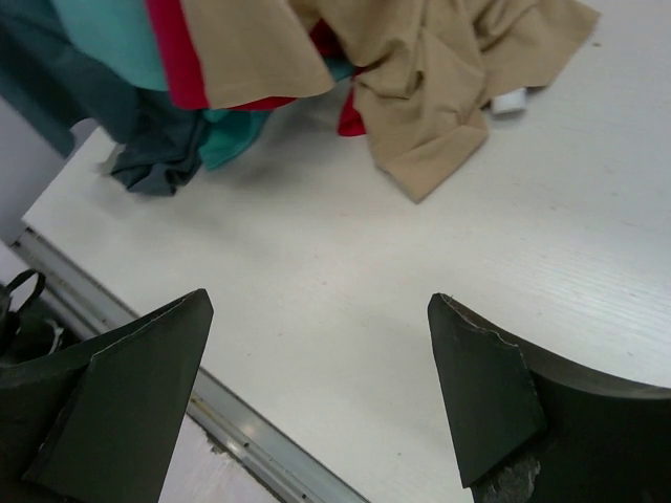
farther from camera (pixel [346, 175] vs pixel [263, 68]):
pixel [346, 175]
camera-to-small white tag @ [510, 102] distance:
15.7 inches
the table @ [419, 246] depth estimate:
15.2 inches
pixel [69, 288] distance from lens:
22.3 inches
